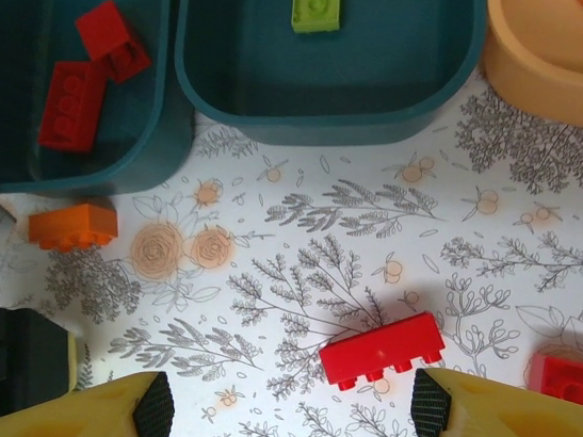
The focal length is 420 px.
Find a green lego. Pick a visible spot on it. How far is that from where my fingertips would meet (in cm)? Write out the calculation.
Where the fingertips would meet: pixel (293, 389), depth ≈ 9.3 cm
Green lego: pixel (317, 6), depth ≈ 27.8 cm
Ahead = object depth - fingertip depth = 27.8 - 9.3 = 18.5 cm
Right of the fingertips ≈ 1.9 cm
Down from the fingertips ≈ -18.6 cm
Distance = √(ahead² + right² + down²) = √(18.5² + 1.9² + (-18.6)²) = 26.3 cm
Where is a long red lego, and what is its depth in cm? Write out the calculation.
Pixel: (410, 338)
Edges: (325, 372), (439, 334)
Size in pixels = √((439 - 325)² + (372 - 334)²) = 120 px
Actual size ≈ 6.3 cm
Depth = focal length × actual size / size in pixels = 420 × 6.3 / 120 = 22.1 cm
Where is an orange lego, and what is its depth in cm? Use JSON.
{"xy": [86, 225], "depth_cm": 27.1}
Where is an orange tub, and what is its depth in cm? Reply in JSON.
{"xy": [534, 20], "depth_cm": 25.4}
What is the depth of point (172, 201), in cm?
29.5
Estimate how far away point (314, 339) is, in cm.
25.7
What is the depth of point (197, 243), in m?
0.28
